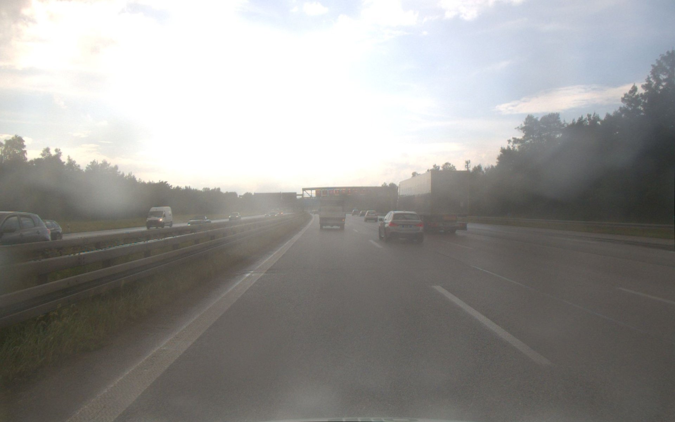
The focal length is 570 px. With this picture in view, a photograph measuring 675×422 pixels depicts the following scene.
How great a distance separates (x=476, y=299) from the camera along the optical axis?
9.25 metres

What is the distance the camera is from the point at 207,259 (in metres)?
13.7

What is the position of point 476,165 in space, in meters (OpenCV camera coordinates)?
(8.46, -2.54, 36.07)

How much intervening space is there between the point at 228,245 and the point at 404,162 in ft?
64.4

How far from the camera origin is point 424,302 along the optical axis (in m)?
8.89

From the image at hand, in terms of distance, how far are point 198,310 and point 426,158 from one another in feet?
96.4

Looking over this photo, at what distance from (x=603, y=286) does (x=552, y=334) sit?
5.11 m

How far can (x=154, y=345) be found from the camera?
19.7 feet

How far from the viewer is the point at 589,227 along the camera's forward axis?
145 ft

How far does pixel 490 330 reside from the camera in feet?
22.9

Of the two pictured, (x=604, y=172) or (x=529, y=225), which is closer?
(x=604, y=172)

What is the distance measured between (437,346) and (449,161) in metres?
30.9

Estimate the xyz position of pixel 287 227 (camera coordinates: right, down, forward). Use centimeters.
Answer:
(-384, 128, 3954)

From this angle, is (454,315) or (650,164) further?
(650,164)

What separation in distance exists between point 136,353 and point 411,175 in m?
31.4

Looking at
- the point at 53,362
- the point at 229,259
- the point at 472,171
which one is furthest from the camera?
the point at 472,171

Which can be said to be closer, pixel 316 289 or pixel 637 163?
pixel 316 289

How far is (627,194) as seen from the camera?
194 feet

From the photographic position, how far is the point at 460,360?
5.51m

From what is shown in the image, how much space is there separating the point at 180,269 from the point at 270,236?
15.9 meters

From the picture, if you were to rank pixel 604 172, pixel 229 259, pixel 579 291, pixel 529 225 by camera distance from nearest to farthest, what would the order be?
pixel 579 291 → pixel 229 259 → pixel 604 172 → pixel 529 225

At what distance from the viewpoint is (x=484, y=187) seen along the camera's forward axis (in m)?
36.1

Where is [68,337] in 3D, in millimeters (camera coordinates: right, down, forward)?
(-2816, 1267, 5830)
